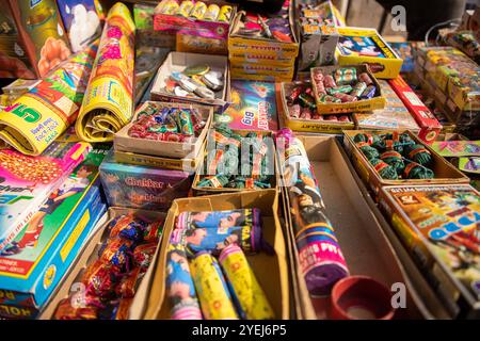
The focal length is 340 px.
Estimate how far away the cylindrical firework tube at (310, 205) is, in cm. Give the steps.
Edges: (279, 130), (331, 288)
Actual size ≈ 18.2 cm
Size in pixels = √((331 - 279)² + (288 - 130)²) = 166 px
Depth = focal length × actual size / size in pixels = 340 × 18.2 / 166 = 37.3 cm
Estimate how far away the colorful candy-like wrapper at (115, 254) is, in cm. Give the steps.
Edges: (98, 254), (131, 254)
Actual size ≈ 4.3 cm
Size in pixels = 131 - 98 = 33 px
Depth = focal length × actual size / size in pixels = 340 × 4.3 / 33 = 44.3 cm
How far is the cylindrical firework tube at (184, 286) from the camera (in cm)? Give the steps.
Edges: (176, 244), (187, 319)
Actual size ≈ 7.5 cm
Size in pixels = √((187 - 176)² + (319 - 244)²) = 76 px
Depth = focal length × actual size / size in pixels = 340 × 7.5 / 76 = 33.6 cm
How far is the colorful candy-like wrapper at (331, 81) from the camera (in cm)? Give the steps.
Edges: (324, 85), (338, 85)
Actual size ≈ 2.4 cm
Size in pixels = 338 - 324 = 14 px
Depth = focal length × actual size / size in pixels = 340 × 2.4 / 14 = 58.3 cm
